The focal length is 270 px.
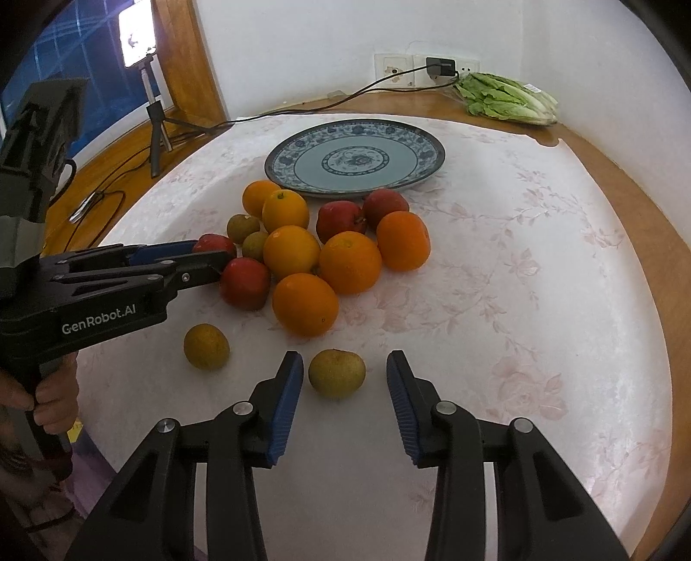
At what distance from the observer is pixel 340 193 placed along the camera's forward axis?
188mm

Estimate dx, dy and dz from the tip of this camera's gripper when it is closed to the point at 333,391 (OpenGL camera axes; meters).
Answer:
(-0.006, -0.008, 0.018)

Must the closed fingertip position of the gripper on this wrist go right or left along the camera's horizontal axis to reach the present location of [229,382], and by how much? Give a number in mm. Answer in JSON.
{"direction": "left", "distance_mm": 66}

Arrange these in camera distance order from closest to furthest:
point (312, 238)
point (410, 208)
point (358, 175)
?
point (312, 238)
point (410, 208)
point (358, 175)

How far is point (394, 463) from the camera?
10.1cm

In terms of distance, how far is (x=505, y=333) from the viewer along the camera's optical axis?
5.12 inches

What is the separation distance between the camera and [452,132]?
29.1 centimetres

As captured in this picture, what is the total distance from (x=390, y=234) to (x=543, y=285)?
111mm

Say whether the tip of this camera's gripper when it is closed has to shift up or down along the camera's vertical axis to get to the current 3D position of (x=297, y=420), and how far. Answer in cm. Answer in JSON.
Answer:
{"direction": "down", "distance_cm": 2.7}

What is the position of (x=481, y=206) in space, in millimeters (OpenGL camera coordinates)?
(113, 70, -193)

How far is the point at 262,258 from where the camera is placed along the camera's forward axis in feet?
0.55

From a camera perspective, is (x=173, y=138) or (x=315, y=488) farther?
(x=173, y=138)

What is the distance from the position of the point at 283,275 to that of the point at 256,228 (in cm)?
6.0

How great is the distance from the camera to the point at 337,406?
12.0 centimetres

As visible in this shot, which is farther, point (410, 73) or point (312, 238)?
point (410, 73)

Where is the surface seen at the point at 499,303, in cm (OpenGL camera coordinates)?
(9.3, -0.8, -14.2)

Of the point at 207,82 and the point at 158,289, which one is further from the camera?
the point at 207,82

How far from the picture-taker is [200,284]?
0.440ft

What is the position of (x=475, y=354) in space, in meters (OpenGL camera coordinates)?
(0.068, -0.034, -0.126)

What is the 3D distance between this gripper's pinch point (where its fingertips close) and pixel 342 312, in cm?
3.3

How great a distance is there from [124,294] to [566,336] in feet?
0.73

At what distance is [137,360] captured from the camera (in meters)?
0.14

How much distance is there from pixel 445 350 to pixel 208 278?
0.450ft

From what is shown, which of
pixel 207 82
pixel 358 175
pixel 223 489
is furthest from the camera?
pixel 207 82

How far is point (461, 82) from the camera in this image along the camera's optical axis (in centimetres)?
34.9

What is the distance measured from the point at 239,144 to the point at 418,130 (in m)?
0.26

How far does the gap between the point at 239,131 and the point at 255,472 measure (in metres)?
0.48
